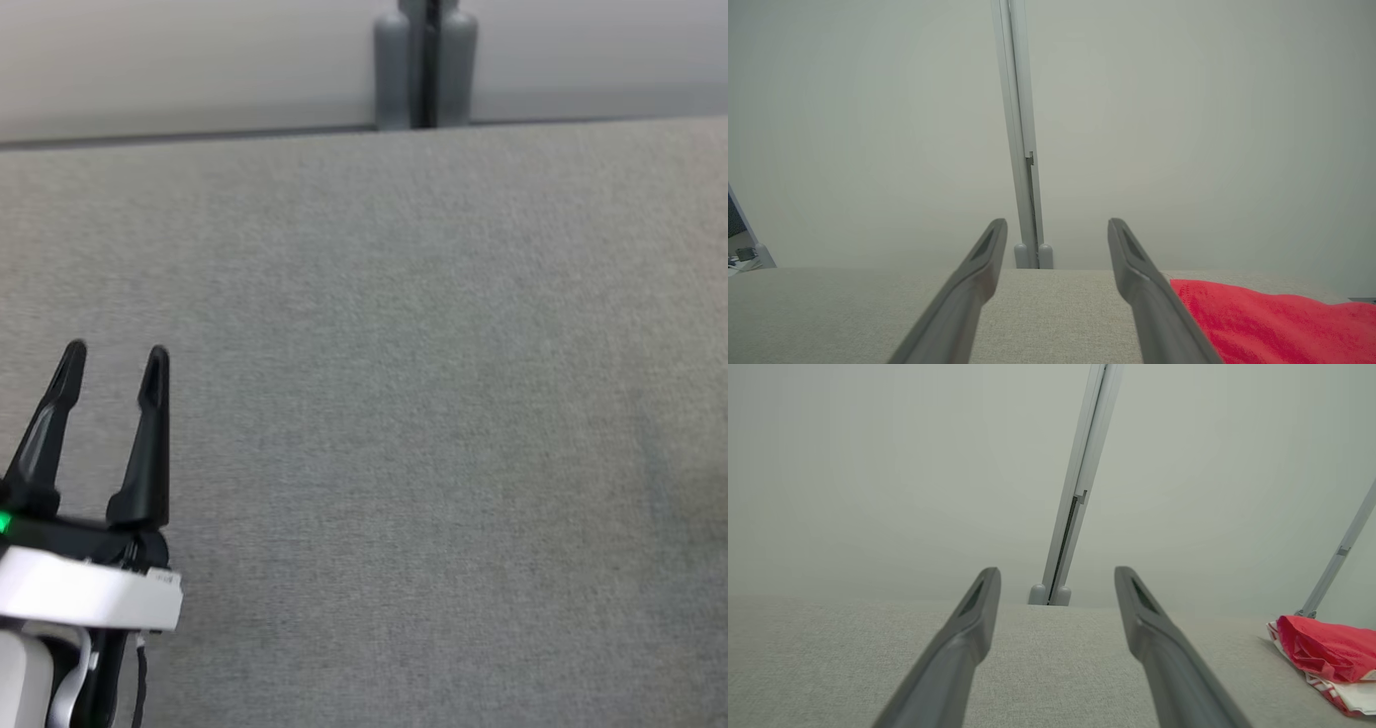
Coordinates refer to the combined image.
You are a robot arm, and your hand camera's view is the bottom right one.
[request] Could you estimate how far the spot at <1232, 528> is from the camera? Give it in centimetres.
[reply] about 82.7 cm
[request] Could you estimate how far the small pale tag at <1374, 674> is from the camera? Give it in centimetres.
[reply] about 33.0 cm
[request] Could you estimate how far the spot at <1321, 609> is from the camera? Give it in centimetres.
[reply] about 100.7 cm
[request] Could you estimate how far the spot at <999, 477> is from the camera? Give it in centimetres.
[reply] about 63.9 cm
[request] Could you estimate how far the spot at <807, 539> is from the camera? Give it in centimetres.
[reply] about 59.2 cm
